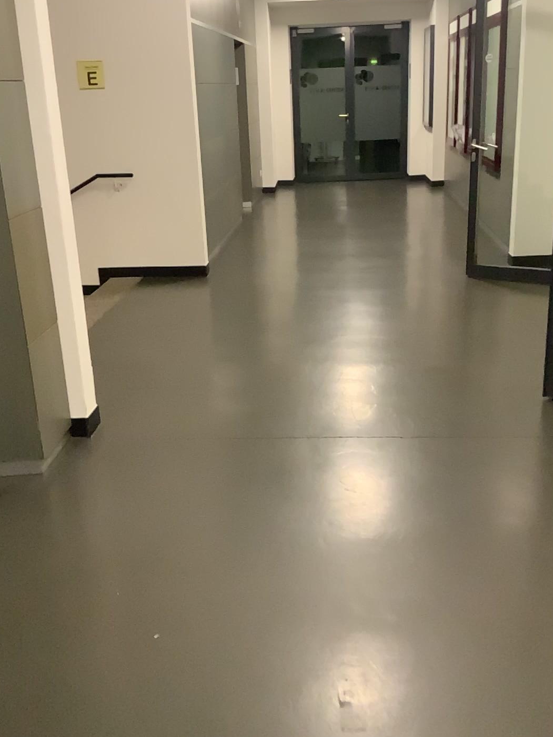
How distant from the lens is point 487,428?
379 centimetres

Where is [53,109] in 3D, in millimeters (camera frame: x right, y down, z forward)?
(-952, -1106, 3569)

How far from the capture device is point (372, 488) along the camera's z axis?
130 inches

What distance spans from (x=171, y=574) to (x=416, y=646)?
2.81ft

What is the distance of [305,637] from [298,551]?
0.48m

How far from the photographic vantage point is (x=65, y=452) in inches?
148

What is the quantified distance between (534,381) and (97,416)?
2.24 metres

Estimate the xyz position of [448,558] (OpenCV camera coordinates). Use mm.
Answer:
(574, 637, 2799)

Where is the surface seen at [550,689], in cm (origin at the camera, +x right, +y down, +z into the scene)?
(72, 84, 219)

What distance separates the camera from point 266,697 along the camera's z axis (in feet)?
7.22

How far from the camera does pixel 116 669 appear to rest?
7.69 ft

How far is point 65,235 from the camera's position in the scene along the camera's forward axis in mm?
3720

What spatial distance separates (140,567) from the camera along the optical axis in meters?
2.84

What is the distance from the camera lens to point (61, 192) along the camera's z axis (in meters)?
3.68

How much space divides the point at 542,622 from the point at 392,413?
167 cm

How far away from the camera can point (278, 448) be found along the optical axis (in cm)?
370
